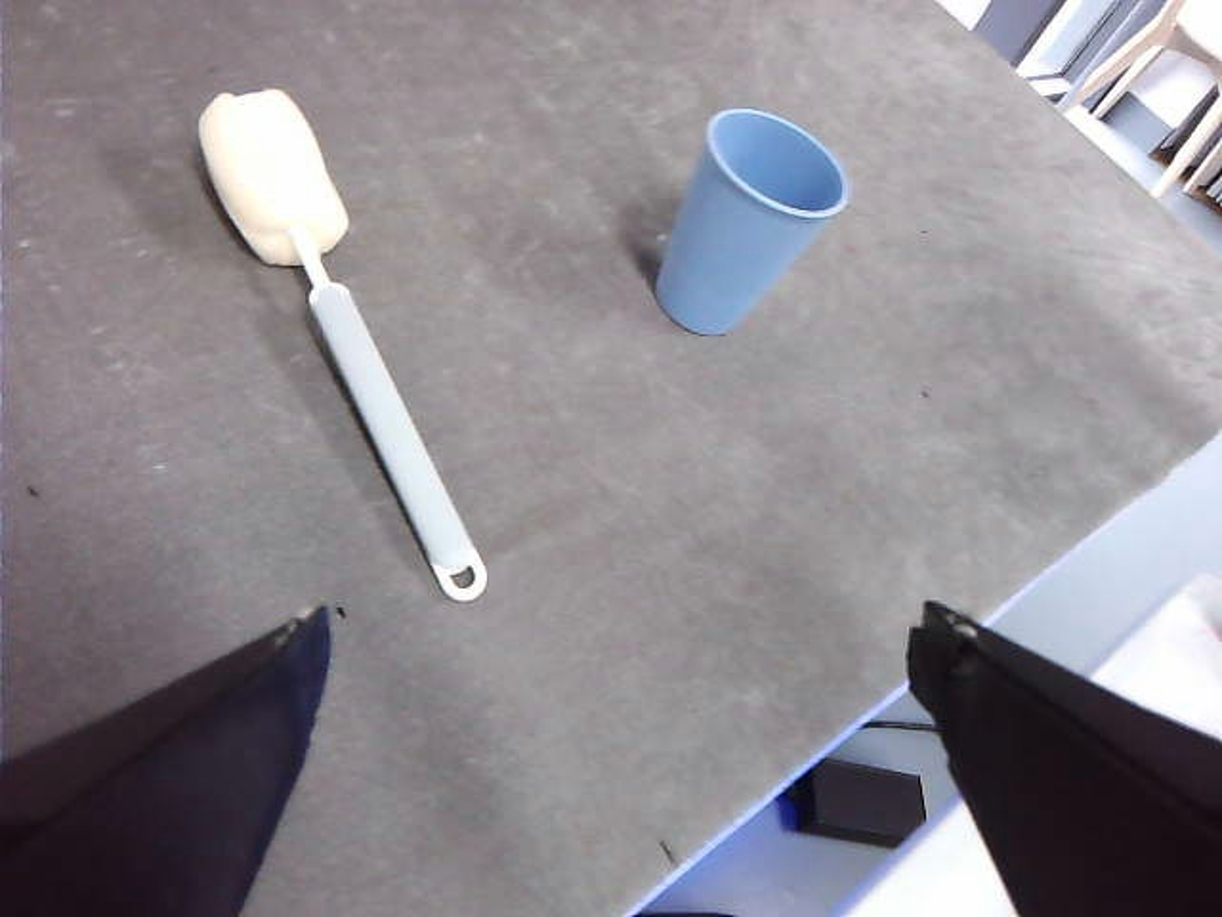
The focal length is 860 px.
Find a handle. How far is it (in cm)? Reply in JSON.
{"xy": [455, 562], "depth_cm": 36.6}
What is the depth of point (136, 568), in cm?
32.8
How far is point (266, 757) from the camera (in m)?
0.11
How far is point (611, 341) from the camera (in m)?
0.49
